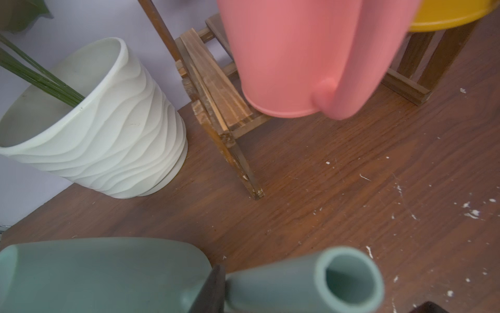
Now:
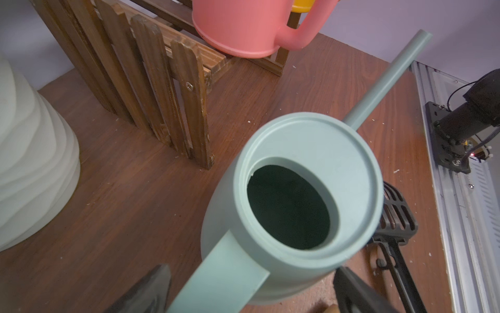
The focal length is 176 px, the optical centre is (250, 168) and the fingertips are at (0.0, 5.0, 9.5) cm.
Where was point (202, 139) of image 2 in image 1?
[241, 178]
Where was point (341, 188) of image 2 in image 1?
out of view
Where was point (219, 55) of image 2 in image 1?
[246, 111]
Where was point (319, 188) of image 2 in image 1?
out of view
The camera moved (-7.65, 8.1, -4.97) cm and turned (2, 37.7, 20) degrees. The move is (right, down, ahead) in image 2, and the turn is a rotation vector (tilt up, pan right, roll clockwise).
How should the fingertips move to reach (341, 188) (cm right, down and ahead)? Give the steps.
Match in image 1: out of view, so can't triangulate
Depth: about 10.2 cm
Right of the camera = (x - centre x) * depth / focal length = (341 - 250) * 10.2 / 176 = 5.3 cm
Down from the camera = (y - centre y) * depth / focal length = (188 - 168) * 10.2 / 176 = 1.2 cm
From the fingertips = (right, down, depth) - fingertips = (5.3, 1.2, 10.2) - (0.0, 5.0, 9.5) = (5.3, -3.8, 0.7) cm
Between the fingers? no
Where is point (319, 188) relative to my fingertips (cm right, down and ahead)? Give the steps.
Match in image 1: out of view, so can't triangulate
Depth: about 10.7 cm
Right of the camera = (x - centre x) * depth / focal length = (319 - 250) * 10.7 / 176 = 4.2 cm
Down from the camera = (y - centre y) * depth / focal length = (188 - 168) * 10.7 / 176 = 1.2 cm
From the fingertips = (right, down, depth) - fingertips = (4.2, 1.2, 10.7) - (0.0, 5.0, 9.5) = (4.2, -3.8, 1.2) cm
Between the fingers? no
